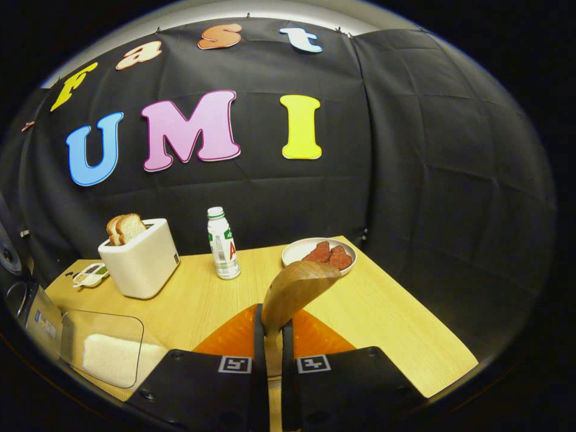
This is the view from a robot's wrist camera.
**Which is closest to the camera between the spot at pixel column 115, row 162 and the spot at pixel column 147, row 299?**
the spot at pixel column 147, row 299

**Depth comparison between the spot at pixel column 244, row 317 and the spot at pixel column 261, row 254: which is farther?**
the spot at pixel column 261, row 254

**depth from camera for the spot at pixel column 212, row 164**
61.1 centimeters

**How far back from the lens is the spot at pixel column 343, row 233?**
84.9 centimeters

